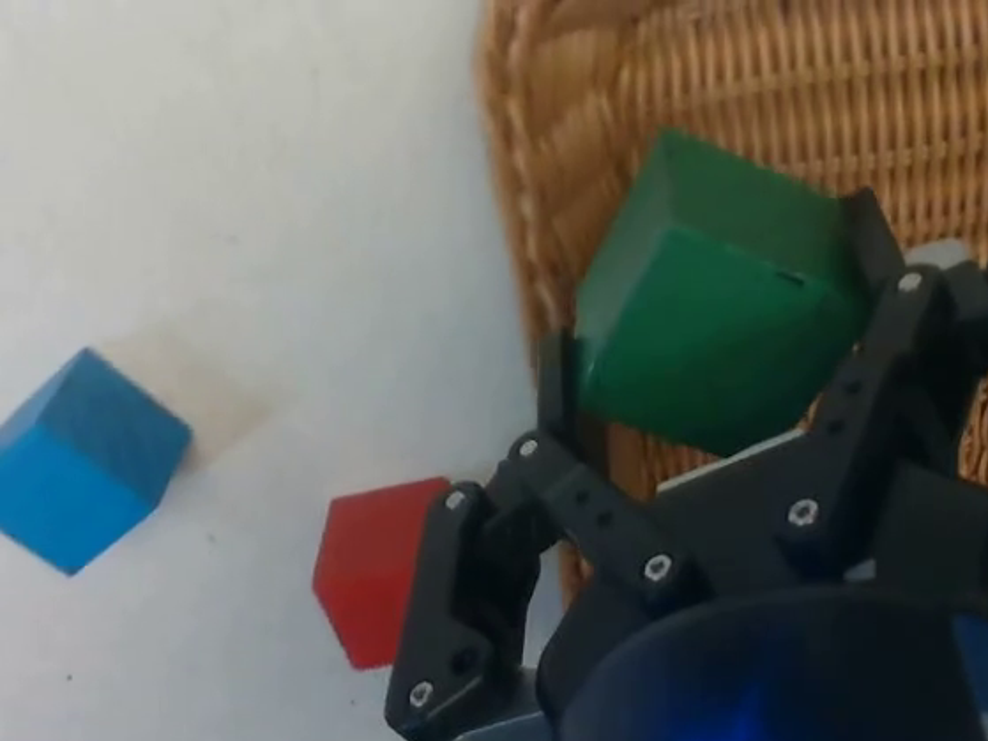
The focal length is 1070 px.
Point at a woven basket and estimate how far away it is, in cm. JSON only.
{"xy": [980, 114], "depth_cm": 33.6}
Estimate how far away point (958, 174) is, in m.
0.35
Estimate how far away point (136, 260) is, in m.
0.37
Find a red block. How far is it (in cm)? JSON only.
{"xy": [372, 538], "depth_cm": 41.0}
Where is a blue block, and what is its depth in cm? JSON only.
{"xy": [92, 450], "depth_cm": 36.6}
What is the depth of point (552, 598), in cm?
47.1
